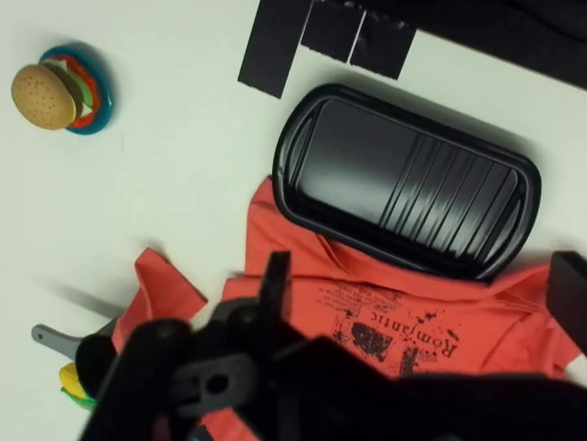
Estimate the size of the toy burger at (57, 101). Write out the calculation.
Physical span: about 9.1 cm
Opposite edges: (29, 121), (100, 72)
Span in the image = sqrt((100 - 29)^2 + (121 - 72)^2) = 86 px
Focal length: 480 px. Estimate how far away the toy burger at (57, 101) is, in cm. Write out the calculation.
Distance = focal length * physical span / span in the image = 480 * 9.1 / 86 = 50.8 cm
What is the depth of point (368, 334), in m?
0.561
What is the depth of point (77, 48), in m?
0.526
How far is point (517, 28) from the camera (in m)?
1.155
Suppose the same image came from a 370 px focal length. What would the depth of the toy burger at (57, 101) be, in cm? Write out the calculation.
Distance = focal length * physical span / span in the image = 370 * 9.1 / 86 = 39.2 cm
